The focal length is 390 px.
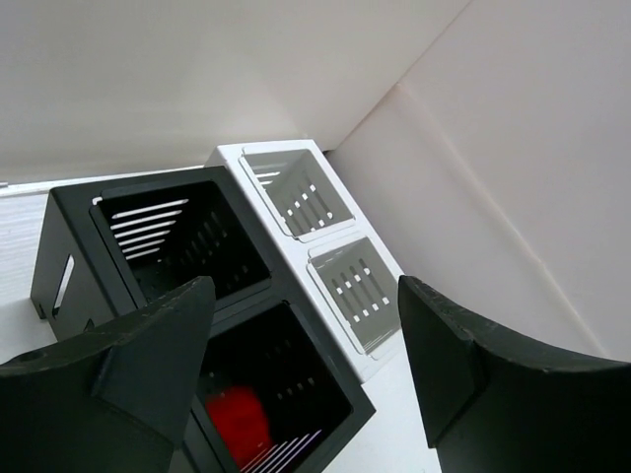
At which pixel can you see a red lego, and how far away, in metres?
(240,416), 0.265 metres

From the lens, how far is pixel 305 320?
236mm

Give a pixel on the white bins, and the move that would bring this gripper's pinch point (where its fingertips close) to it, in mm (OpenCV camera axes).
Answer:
(229, 158), offset (-57, -75, 122)

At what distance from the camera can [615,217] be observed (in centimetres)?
41.0

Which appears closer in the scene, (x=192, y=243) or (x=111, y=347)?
(x=111, y=347)

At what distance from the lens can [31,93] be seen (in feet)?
0.882

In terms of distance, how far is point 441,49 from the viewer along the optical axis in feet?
1.606

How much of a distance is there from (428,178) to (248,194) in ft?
1.136

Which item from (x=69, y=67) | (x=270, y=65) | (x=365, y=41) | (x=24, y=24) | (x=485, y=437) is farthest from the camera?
(x=365, y=41)

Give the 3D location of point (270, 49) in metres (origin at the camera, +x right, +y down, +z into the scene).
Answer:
(-0.044, -0.178, 0.356)

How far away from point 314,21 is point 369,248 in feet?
0.709

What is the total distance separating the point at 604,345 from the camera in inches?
17.38

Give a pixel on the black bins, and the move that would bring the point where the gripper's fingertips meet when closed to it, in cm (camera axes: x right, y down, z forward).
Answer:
[84,202], offset (-11.2, -3.6, 4.4)

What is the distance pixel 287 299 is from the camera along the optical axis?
0.237 meters

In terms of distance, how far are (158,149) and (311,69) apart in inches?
7.19

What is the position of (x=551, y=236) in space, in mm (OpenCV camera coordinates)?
(277, -7, 454)

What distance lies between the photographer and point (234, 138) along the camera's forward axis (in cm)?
45.7

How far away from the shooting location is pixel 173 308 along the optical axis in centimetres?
10.9

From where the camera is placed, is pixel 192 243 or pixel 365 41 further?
pixel 365 41

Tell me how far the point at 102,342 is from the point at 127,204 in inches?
6.02
